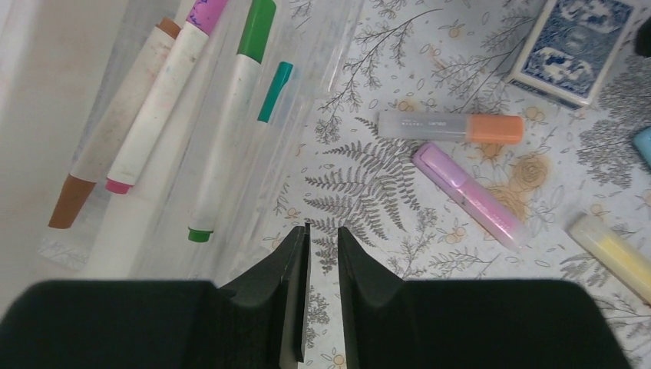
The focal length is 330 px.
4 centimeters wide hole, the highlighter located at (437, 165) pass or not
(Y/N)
Y
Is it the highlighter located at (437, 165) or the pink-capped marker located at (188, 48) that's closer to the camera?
the pink-capped marker
